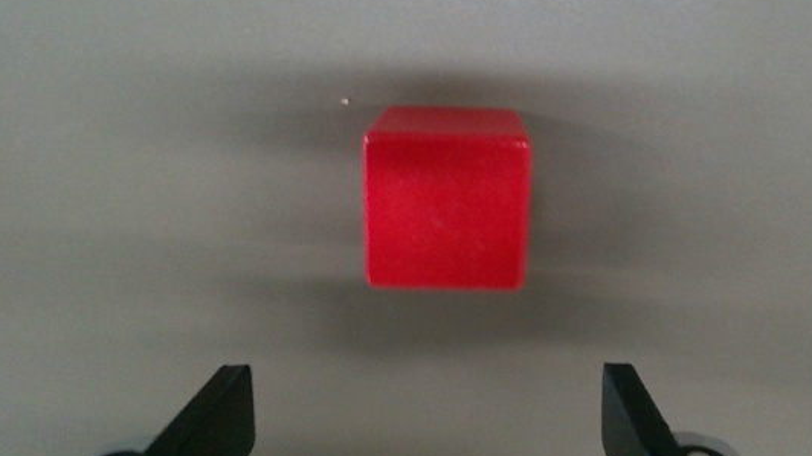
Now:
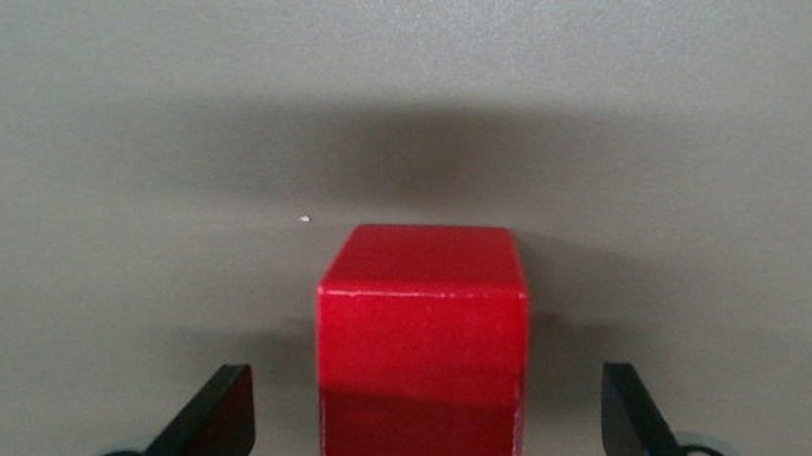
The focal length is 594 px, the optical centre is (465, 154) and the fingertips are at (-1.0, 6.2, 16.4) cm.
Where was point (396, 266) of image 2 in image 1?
[423, 123]
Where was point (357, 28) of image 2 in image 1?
out of view
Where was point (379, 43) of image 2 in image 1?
out of view
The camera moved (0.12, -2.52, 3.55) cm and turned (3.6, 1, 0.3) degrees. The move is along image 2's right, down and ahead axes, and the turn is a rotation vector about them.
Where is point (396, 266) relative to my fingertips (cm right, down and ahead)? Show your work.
Same point in image 1: (423, 123)
Lens distortion: small
With the camera's turn undone = (423, 123) rotated by (-3.6, -1, -0.3) degrees = (413, 161)
Shift in y = 161 - 266 = -105 px
Pixels from centre = 161 - 154 = 7 px
Depth = (focal length * move down - pixels from centre * move ahead) / shift = (594 * (-2.52) - 7 * 3.55) / (-105) = (-1496.88 - 24.85) / (-105) = -1521.73 / (-105) = 14.5 cm
Right of the camera = (x - centre x) * depth / focal length = (396 - 465) * 14.5 / 594 = -1.7 cm
Down from the camera = (y - centre y) * depth / focal length = (266 - 154) * 14.5 / 594 = 2.7 cm
Offset = (right, down, depth) - fingertips = (-1.7, 2.7, 14.5) - (-1.0, 6.2, 16.4) = (-0.7, -3.5, -1.9) cm
Would closing now pinch that exact spot? no
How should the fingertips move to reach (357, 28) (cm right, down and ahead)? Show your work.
Same point in image 1: out of view, so can't triangulate
Depth by eye ≈ 17.1 cm
Right of the camera = (x - centre x) * depth / focal length = (357 - 465) * 17.1 / 594 = -3.1 cm
Down from the camera = (y - centre y) * depth / focal length = (28 - 154) * 17.1 / 594 = -3.6 cm
Offset = (right, down, depth) - fingertips = (-3.1, -3.6, 17.1) - (-1.0, 6.2, 16.4) = (-2.1, -9.8, 0.7) cm
Would closing now pinch that exact spot? no
